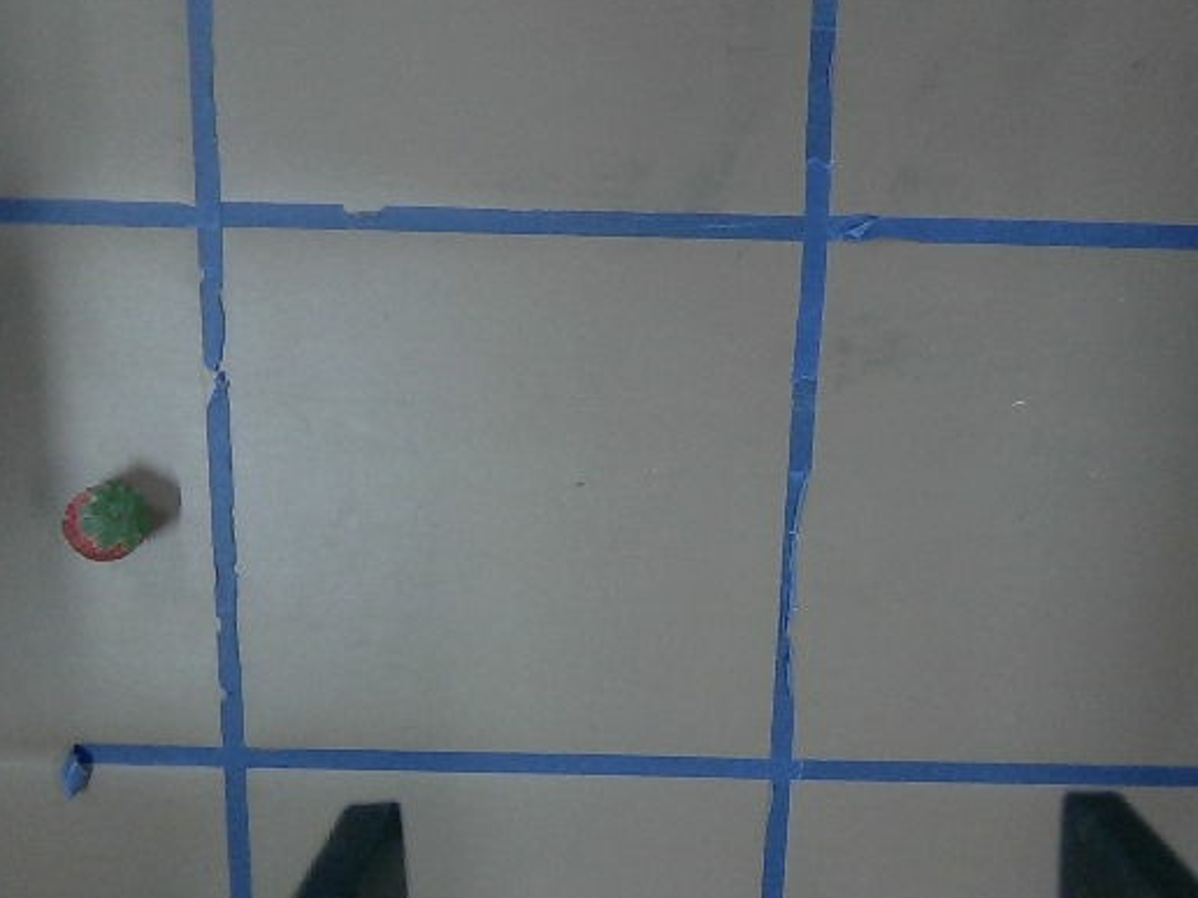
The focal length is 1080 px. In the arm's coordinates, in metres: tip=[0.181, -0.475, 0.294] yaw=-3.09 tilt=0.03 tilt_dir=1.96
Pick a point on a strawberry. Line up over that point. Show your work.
Strawberry: at (107, 523)
Spot straight below the gripper: (672, 477)
Gap right in the image ≈ -0.226 m
Gap up in the image ≈ -0.008 m
Image right, in the arm's axes = (cos(yaw), sin(yaw)) = (cos(-3.09), sin(-3.09)) = (-0.999, -0.052)
Image up, in the arm's axes = (-sin(yaw), cos(yaw)) = (0.052, -0.999)
Move = gap right × image right + gap up × image up = -0.226 × (-0.999, -0.052) + (-0.008) × (0.052, -0.999) = (0.225, 0.020) m
New position = tip + move = (0.181, -0.475) + (0.225, 0.020) = (0.406, -0.455) m
Length of the move = √(0.225² + 0.020²) = 0.226 m
Lined up to begin with (within 0.02 m)? 0.226 ≥ 0.02, so no
